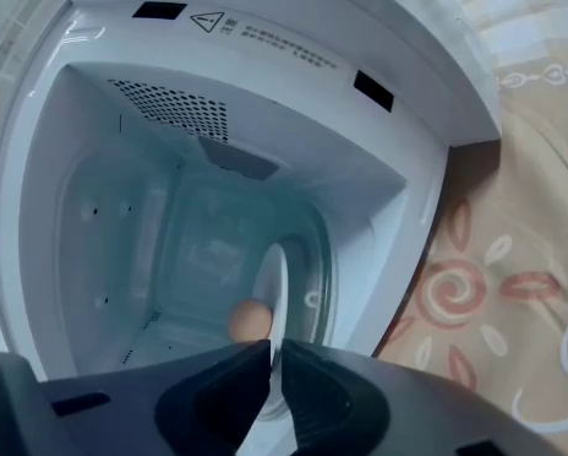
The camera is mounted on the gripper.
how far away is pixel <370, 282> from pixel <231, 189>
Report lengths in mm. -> Around 249 mm.
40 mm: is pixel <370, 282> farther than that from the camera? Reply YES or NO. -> YES
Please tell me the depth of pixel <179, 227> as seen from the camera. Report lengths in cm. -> The camera is 28.2 cm from pixel <179, 227>.
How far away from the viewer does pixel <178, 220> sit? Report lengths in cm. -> 28.0 cm or so.
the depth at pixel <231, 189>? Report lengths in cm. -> It's about 28.7 cm away.
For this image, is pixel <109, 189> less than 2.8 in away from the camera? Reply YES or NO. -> NO
